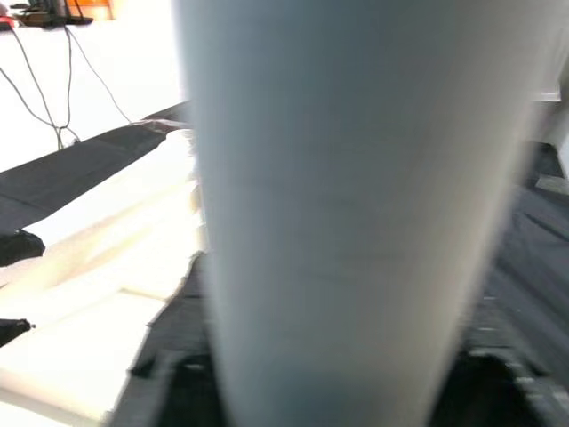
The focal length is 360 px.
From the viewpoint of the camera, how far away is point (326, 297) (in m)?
0.054

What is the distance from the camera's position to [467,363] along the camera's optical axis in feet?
0.202

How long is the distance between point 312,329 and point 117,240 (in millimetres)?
418

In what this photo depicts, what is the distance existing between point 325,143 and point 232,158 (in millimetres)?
13

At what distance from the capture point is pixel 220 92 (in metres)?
0.047

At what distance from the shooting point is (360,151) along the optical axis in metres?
0.045

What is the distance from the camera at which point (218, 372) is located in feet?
0.200

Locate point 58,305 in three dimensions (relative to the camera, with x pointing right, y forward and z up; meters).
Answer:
(-0.218, 0.344, -0.090)

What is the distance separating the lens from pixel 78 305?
343 millimetres

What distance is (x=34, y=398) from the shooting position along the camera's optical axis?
27.0 centimetres

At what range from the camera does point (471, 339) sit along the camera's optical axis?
2.49 inches

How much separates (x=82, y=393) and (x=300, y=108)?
315mm

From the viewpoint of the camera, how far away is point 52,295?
353 mm

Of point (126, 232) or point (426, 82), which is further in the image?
point (126, 232)

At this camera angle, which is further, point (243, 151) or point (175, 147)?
point (175, 147)

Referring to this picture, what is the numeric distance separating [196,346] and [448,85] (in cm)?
5.3

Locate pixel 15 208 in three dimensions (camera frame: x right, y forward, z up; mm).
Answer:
(-386, 511, 3)

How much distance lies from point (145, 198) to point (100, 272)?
6.54 inches

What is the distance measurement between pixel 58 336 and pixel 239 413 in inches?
12.83

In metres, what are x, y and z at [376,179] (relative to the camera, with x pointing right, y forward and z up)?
(0.012, 0.046, 0.004)

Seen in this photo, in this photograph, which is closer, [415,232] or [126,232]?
[415,232]
